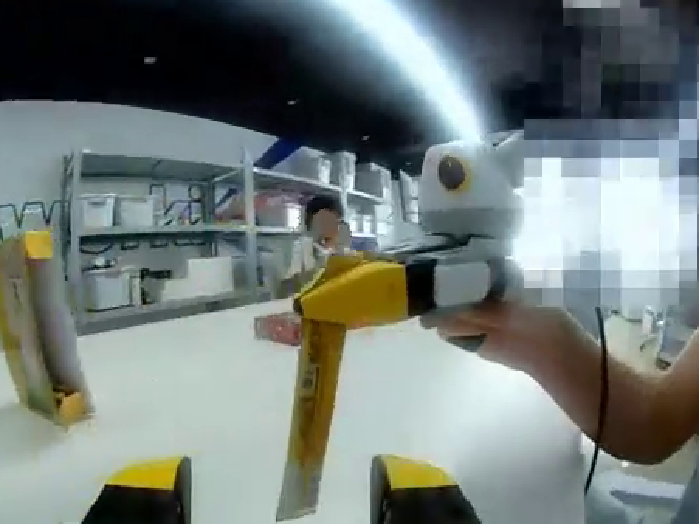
distance from the surface at (334, 67) to the long yellow coffee sachet at (310, 406) is roughly 11 feet
From the camera's viewpoint, the closer of the long yellow coffee sachet at (310, 406) and the surface at (282, 166) is the long yellow coffee sachet at (310, 406).
Measured point to point, the surface at (276, 27) and the white table at (208, 397) are 9 feet apart.
In the real scene, the surface at (270, 210) and the yellow coffee pouch at (37, 329) are separated by 11 feet, point to point.
A straight line from the surface at (512, 427) to the surface at (417, 112) would be 14 feet long.
Along the optical axis, the surface at (334, 67) is offset behind the white table at (208, 397) by 8 feet.
The surface at (417, 112) lies at roughly 13 feet from the camera.
The camera's distance to the surface at (512, 427) comes out to 1 foot.
